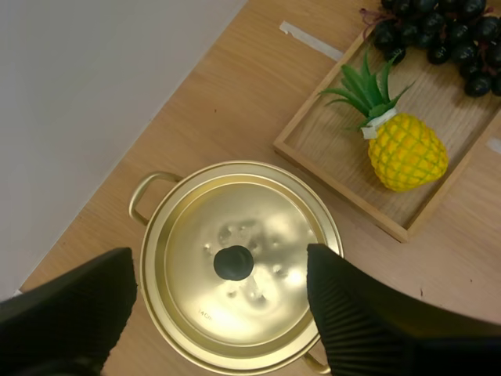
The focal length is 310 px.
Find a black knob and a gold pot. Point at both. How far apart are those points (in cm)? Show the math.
Black knob: at (233, 262), depth ~ 22.4 cm
Gold pot: at (236, 321), depth ~ 24.4 cm
Gap across the image ~ 5.3 cm
Depth gap = 24.4 - 22.4 = 2.0 cm
Straight-line distance = sqrt(gap across the image**2 + depth gap**2) = sqrt(5.3**2 + 2.0**2) = 5.7 cm
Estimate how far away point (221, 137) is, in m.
0.351
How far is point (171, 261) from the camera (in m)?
0.263
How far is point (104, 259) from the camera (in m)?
0.100
